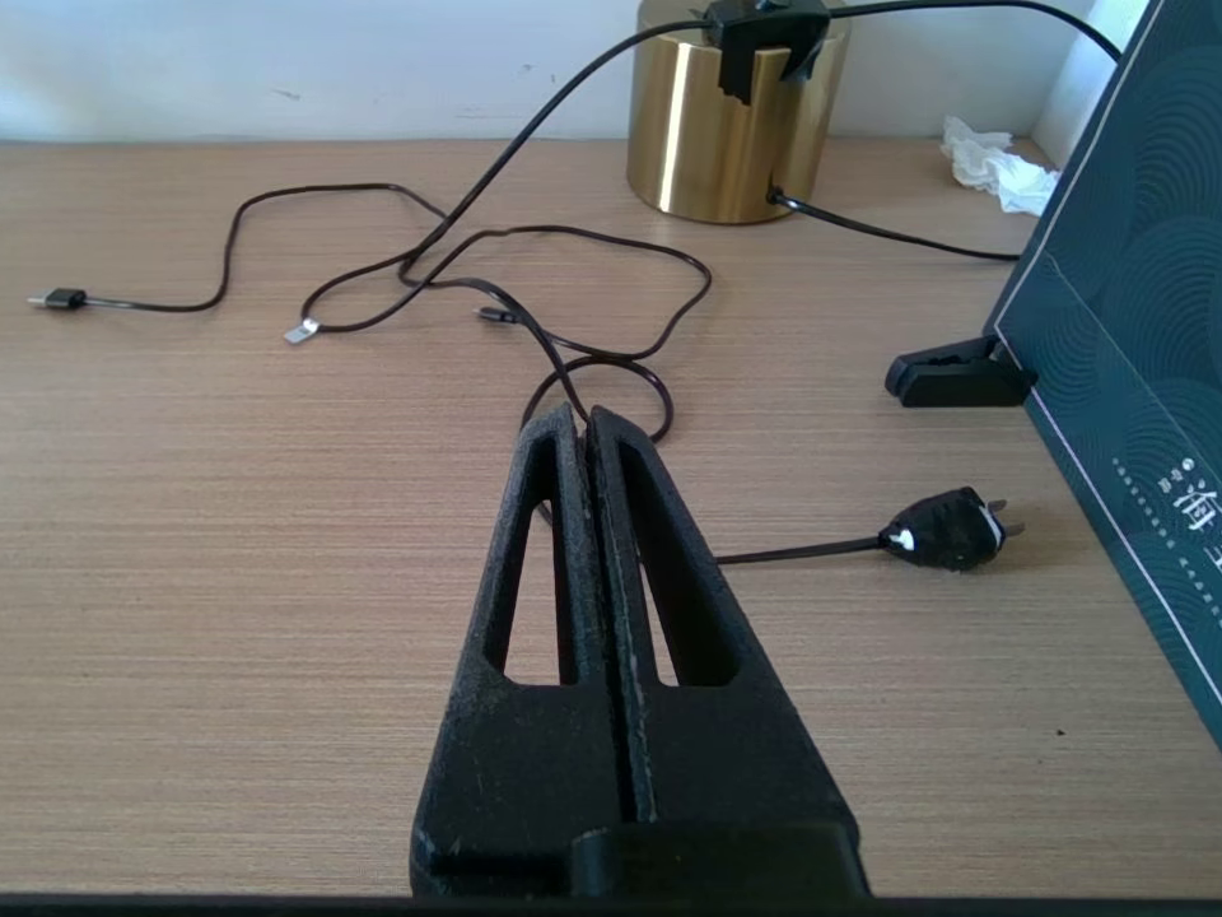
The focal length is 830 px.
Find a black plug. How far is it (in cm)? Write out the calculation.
Location: (947, 533)
Opposite edges: (933, 497), (967, 570)
Size in the image = √((967 − 933)² + (570 − 497)²) = 81 px
Actual size ≈ 3.2 cm
Depth = focal length × actual size ÷ size in the image = 830 × 3.2 ÷ 81 = 32.8 cm
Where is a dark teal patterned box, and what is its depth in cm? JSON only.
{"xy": [1162, 301], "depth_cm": 31.6}
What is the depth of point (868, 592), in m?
0.330
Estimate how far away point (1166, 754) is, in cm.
28.6
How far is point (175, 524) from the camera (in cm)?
35.2
